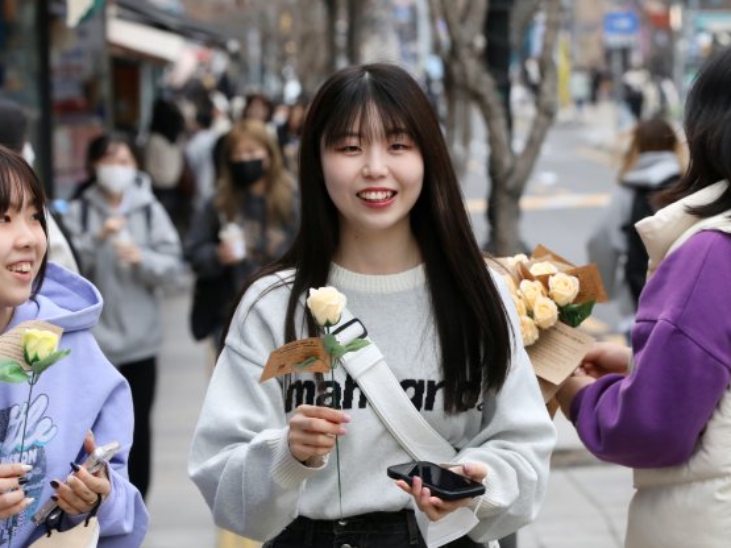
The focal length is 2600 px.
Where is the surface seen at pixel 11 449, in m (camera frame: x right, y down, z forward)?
(-0.65, 0.32, 4.72)

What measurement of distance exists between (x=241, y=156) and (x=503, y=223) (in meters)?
2.08

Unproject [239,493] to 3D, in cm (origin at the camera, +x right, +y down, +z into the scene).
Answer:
(-25, 43, 506)

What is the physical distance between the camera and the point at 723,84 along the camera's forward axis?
5407 mm

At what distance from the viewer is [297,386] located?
5.21 metres

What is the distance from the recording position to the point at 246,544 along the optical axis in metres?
12.2

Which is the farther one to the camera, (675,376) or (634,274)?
(634,274)

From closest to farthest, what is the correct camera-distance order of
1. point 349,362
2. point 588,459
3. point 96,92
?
point 349,362
point 588,459
point 96,92

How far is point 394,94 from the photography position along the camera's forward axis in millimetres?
5215

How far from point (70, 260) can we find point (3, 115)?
1296mm

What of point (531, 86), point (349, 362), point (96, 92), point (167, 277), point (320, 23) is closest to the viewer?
point (349, 362)

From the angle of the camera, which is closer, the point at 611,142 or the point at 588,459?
the point at 588,459

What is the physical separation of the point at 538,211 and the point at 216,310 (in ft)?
98.1

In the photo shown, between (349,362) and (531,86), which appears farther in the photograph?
(531,86)

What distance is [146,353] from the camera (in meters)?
11.7

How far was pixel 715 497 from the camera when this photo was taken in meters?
5.22

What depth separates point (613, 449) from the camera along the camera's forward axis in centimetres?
540

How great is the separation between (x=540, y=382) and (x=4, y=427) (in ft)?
5.19

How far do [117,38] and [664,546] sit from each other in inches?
1235

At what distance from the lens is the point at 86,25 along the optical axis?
24.5m

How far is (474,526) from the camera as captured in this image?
197 inches

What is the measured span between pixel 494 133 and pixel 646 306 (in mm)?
9300

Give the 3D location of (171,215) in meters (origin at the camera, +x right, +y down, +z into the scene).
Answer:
(-2.11, -0.64, 28.31)
